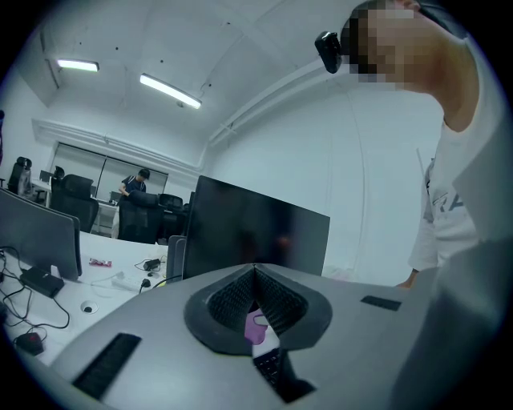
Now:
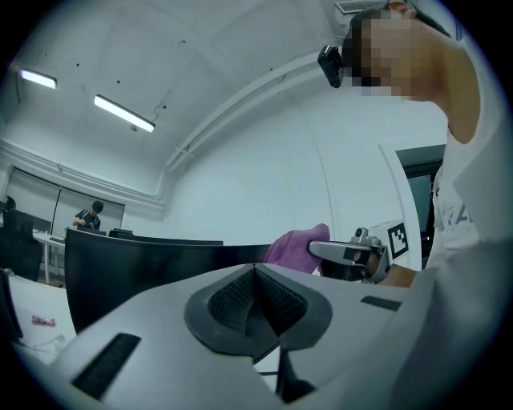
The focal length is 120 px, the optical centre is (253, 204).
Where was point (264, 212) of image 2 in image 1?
[302, 193]
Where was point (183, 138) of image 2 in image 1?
[228, 115]
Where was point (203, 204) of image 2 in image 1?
[244, 179]
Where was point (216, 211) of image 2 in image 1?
[256, 186]
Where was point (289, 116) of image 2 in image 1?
[337, 104]
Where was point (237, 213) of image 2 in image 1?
[276, 191]
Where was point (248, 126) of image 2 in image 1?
[294, 109]
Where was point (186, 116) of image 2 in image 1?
[232, 94]
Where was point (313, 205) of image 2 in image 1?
[348, 194]
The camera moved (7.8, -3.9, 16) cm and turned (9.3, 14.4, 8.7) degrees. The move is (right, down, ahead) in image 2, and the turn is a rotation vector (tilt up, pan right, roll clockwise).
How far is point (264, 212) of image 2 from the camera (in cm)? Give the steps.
Same point in image 1: (302, 193)
Lens distortion: small
With the camera's turn undone = (302, 193) rotated by (-9.3, -14.4, -8.7) degrees = (269, 208)
Shift in x = 269 - 264 = 5 px, too small to triangulate
Estimated depth ≈ 118.5 cm
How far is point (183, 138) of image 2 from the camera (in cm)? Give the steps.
Same point in image 1: (228, 115)
Lens distortion: too large to triangulate
Estimated depth ≈ 238.3 cm
